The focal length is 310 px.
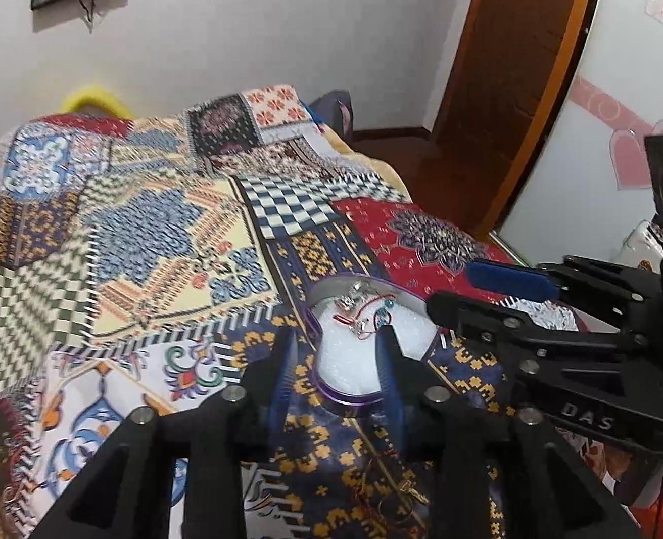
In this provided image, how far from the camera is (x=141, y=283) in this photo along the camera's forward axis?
23.6 cm

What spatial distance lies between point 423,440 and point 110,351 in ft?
0.771

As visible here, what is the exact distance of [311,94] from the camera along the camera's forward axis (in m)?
1.416

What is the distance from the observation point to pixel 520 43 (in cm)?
112.9

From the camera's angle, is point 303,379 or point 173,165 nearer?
point 303,379

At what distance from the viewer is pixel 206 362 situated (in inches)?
8.24

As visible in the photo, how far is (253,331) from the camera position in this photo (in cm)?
23.3

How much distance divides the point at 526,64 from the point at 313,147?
150.6 cm

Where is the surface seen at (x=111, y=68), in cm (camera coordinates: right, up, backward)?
(-86.9, 77.3, -78.9)

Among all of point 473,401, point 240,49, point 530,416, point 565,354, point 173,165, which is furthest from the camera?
point 240,49

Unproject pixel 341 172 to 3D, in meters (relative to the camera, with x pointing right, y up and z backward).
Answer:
(0.017, 0.158, -0.489)

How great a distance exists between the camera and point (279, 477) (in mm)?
159

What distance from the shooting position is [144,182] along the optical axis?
328 mm

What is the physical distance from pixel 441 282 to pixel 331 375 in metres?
0.143

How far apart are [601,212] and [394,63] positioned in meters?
1.388

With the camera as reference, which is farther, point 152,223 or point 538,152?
point 538,152

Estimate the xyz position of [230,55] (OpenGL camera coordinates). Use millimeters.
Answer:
(-438, 908, -1047)

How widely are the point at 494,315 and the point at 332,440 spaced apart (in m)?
0.128

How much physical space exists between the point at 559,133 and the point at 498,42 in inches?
37.75

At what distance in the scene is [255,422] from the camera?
7.3cm

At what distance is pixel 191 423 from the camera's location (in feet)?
0.233

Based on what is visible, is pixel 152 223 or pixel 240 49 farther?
pixel 240 49

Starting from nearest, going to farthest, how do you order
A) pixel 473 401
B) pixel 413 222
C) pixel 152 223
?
pixel 473 401 → pixel 152 223 → pixel 413 222
